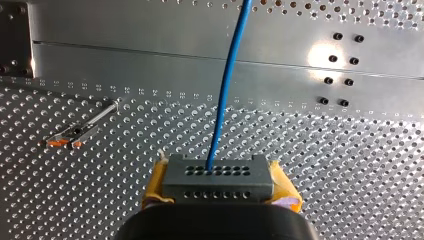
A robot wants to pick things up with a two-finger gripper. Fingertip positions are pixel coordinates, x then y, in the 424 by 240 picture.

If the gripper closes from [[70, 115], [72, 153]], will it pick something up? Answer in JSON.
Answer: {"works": true}

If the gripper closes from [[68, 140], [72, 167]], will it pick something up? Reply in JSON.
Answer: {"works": false, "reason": "finger_hits_object"}

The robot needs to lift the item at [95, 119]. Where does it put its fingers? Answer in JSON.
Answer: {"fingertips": [[72, 121], [74, 149]]}

